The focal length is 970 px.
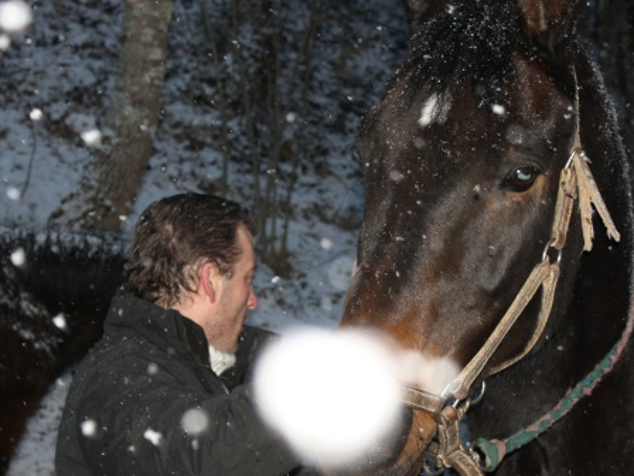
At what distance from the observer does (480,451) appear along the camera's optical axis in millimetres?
2161

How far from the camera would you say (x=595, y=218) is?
2325 mm

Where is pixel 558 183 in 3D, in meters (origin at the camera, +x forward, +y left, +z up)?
(2.09, -0.51, 0.12)

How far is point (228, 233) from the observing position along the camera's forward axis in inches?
101

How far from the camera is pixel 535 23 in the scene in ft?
6.94

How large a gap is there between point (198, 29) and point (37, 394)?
978 centimetres

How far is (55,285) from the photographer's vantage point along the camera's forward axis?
224 inches

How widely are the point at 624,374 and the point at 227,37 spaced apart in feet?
39.1

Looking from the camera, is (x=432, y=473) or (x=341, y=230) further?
(x=341, y=230)

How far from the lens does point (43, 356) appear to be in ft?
18.1

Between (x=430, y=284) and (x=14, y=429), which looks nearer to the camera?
(x=430, y=284)

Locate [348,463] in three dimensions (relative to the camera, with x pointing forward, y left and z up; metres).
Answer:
(1.75, -0.06, -0.41)

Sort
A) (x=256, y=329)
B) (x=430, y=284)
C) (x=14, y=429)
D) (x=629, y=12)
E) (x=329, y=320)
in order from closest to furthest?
1. (x=430, y=284)
2. (x=256, y=329)
3. (x=14, y=429)
4. (x=329, y=320)
5. (x=629, y=12)

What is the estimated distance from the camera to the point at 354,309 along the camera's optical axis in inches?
72.0

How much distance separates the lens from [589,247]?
2165mm

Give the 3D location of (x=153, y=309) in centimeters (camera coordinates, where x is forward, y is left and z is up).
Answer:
(248, 42, -18)

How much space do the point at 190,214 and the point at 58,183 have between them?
8.50m

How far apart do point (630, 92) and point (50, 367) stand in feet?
25.6

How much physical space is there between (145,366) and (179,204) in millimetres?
506

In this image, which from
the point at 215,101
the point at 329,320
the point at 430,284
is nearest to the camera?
the point at 430,284

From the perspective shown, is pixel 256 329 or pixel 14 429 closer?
pixel 256 329

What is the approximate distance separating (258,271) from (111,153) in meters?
2.35

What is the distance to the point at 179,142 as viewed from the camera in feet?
40.3
